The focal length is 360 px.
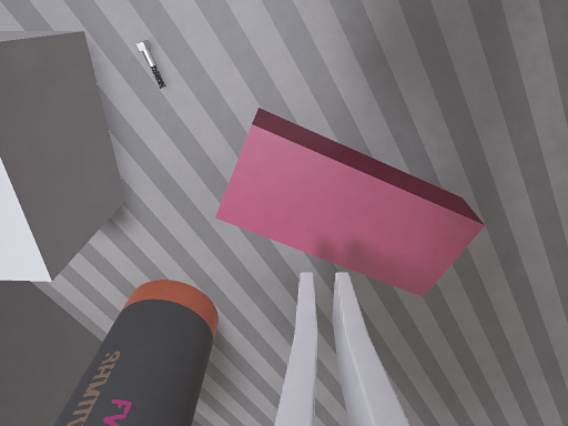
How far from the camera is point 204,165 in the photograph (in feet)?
0.528

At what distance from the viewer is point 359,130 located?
15.0cm

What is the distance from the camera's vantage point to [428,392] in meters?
0.233

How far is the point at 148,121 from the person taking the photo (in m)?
0.152

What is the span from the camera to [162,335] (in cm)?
16.5

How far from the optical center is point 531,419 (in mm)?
243

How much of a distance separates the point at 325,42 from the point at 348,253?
3.28 inches

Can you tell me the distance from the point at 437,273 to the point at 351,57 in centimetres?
9.6

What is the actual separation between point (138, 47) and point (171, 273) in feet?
0.365

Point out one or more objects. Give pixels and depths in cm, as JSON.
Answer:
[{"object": "block", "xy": [345, 206], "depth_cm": 14.1}, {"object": "bolt", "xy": [150, 61], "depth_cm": 13.6}]

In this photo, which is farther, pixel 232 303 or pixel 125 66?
pixel 232 303

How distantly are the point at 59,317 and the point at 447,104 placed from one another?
164.9 centimetres

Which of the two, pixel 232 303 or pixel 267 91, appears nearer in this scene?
pixel 267 91

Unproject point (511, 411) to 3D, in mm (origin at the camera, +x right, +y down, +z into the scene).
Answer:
(151, 131, 239)

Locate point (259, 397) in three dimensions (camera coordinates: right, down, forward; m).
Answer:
(-0.017, 0.125, 0.244)

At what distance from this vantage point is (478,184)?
15.9cm

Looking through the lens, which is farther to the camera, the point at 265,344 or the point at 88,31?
the point at 265,344

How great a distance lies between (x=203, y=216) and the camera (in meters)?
0.174
